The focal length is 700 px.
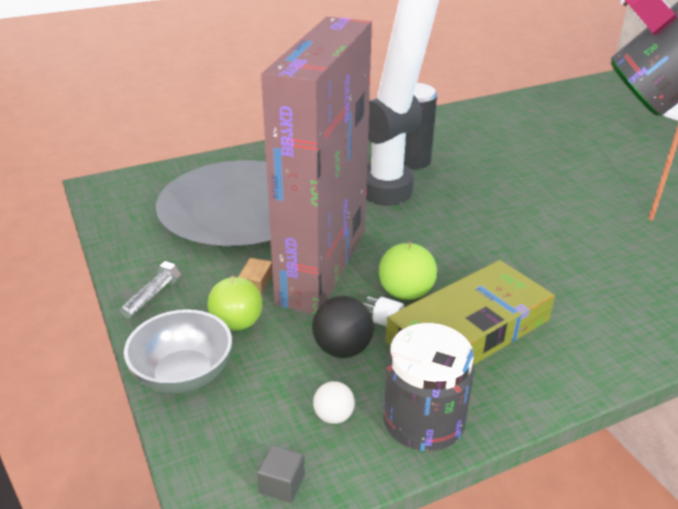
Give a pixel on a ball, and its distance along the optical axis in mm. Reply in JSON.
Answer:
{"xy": [333, 402], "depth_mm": 660}

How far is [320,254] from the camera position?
77.2 cm

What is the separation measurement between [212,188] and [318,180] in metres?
0.370

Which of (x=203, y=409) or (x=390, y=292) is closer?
(x=203, y=409)

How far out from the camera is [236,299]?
75.9cm

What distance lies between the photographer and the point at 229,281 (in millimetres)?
775

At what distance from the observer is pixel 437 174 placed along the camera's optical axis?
3.583 feet

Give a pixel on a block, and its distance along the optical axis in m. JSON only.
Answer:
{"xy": [257, 273], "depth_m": 0.850}

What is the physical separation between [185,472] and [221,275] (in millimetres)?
296

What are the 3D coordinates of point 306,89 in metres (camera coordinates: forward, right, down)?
(0.656, -0.031, -0.155)

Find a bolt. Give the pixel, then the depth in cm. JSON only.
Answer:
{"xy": [151, 289], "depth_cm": 82.4}

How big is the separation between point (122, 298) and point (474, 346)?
0.419 m

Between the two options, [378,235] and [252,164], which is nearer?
[378,235]

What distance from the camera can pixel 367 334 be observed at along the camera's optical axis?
729mm

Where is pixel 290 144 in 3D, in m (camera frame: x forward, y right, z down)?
(0.696, -0.048, -0.110)

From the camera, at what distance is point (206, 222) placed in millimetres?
967

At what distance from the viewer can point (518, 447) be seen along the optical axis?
663 mm

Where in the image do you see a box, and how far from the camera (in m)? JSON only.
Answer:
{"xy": [317, 157], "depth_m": 0.695}

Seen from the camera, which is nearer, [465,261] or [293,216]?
[293,216]

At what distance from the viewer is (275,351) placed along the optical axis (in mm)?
766

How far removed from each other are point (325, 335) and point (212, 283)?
207 mm
